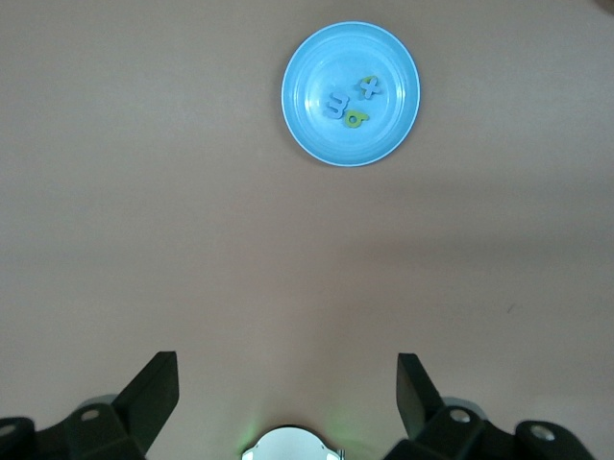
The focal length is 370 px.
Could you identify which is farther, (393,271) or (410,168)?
(393,271)

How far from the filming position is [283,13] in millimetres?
539

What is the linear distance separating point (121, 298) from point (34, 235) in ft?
0.584

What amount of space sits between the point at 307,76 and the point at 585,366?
2.263 feet

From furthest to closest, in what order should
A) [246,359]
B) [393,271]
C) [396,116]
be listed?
[246,359] > [393,271] > [396,116]

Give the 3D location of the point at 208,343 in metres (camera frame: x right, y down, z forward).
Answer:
(-0.178, 0.204, 0.668)

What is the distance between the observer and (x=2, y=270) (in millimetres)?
650

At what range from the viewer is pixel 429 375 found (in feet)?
2.186

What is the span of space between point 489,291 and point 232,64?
553 millimetres

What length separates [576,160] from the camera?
1.871 feet

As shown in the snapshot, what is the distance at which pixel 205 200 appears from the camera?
1.994 ft

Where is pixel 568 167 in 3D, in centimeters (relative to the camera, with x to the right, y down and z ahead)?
(40.8, -9.8, 57.3)

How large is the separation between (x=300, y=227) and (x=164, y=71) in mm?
315

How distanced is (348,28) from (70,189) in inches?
19.86

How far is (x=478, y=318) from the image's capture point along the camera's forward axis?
25.09 inches

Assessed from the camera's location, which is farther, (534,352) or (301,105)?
(534,352)

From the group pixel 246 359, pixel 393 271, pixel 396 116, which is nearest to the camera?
pixel 396 116

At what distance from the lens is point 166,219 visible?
0.618 metres

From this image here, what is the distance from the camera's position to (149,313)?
65.9 centimetres

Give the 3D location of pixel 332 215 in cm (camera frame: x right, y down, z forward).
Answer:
(4.2, -2.3, 60.5)

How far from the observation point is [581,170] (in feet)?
1.880

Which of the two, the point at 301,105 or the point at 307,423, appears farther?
the point at 307,423

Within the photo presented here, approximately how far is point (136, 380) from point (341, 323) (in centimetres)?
54.9
